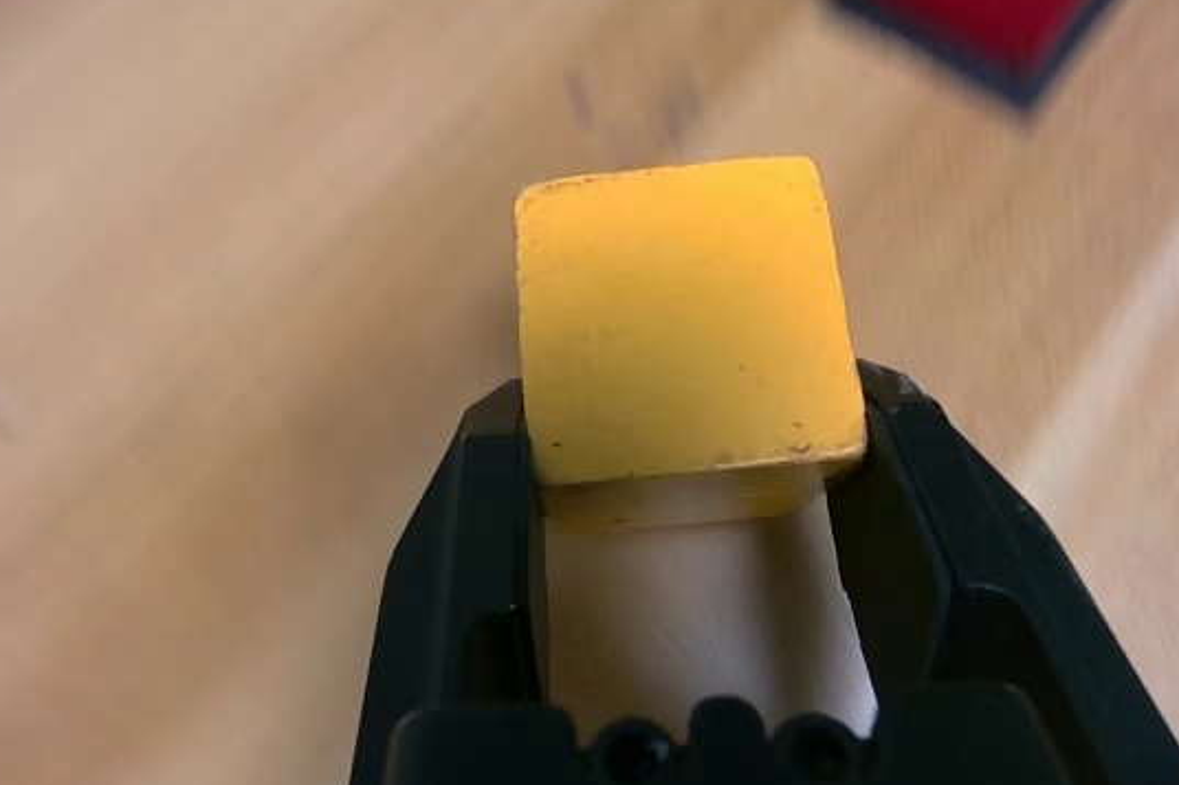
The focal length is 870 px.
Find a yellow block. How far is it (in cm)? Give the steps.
Position in the image: (691, 390)
Edges: (524, 361), (848, 327)
Span in the image = √((848 - 524)² + (361 - 327)²) = 326 px
Real span ≈ 4.0 cm
Distance = focal length × real span / span in the image = 870 × 4.0 / 326 = 10.7 cm
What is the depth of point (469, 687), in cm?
7.8
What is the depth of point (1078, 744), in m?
0.07
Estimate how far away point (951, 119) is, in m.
0.17
